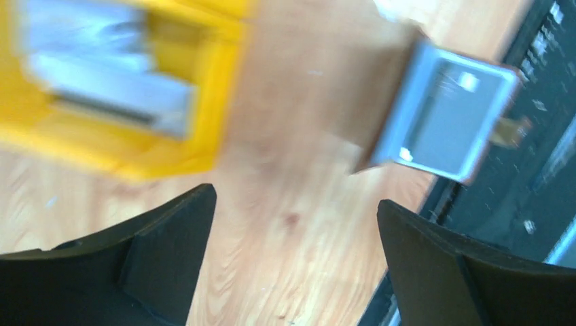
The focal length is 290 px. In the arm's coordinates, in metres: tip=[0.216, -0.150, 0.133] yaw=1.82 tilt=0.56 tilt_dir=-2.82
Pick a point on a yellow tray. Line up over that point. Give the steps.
Yellow tray: pixel (197, 37)
Spot straight below the gripper: (300, 143)
Gap right in the image ≈ -0.085 m
Gap up in the image ≈ 0.090 m
Image right, in the arm's axes = (cos(yaw), sin(yaw)) = (cos(1.82), sin(1.82)) = (-0.247, 0.969)
Image up, in the arm's axes = (-sin(yaw), cos(yaw)) = (-0.969, -0.247)
Move = gap right × image right + gap up × image up = -0.085 × (-0.247, 0.969) + 0.090 × (-0.969, -0.247) = (-0.066, -0.105) m
Goal = tip + move = (0.216, -0.150) + (-0.066, -0.105) = (0.150, -0.255) m
Distance to move = √((-0.066)² + (-0.105)²) = 0.124 m
Lined up to begin with (within 0.02 m)? 0.124 ≥ 0.02, so no
